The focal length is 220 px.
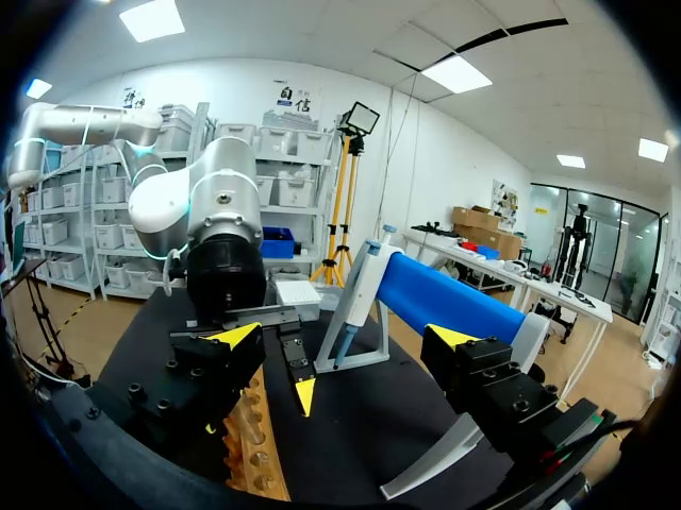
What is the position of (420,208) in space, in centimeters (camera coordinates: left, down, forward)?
(-103.5, -54.3, 291.5)

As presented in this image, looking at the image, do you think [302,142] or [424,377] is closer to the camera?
[424,377]

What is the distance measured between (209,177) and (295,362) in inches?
9.12

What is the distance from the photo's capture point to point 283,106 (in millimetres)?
1964

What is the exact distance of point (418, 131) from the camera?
2.62 meters

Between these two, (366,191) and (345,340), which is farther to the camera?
(366,191)

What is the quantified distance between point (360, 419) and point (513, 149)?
16.083 ft

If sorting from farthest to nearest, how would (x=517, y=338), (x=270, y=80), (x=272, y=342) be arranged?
(x=270, y=80) → (x=272, y=342) → (x=517, y=338)

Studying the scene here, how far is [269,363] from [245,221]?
0.32 meters

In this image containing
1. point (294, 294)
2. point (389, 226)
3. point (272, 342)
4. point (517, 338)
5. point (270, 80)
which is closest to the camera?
point (517, 338)

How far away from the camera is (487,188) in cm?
337.6

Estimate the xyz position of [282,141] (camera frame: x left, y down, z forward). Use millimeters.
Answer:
(508, -870, 1636)

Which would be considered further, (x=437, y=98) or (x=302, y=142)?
(x=437, y=98)

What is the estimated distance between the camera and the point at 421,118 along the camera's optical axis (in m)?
2.59

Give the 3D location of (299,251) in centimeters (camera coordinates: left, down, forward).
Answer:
(39.7, 2.4, 194.0)

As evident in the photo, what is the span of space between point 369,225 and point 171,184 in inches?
98.61

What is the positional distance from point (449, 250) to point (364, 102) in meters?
1.93

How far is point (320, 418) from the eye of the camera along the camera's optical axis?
0.938 feet

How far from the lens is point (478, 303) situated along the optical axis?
170mm

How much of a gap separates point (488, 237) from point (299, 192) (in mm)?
2511

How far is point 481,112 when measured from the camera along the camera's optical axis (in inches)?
90.34

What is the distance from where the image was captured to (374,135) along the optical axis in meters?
2.41

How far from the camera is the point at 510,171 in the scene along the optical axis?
3.58 meters
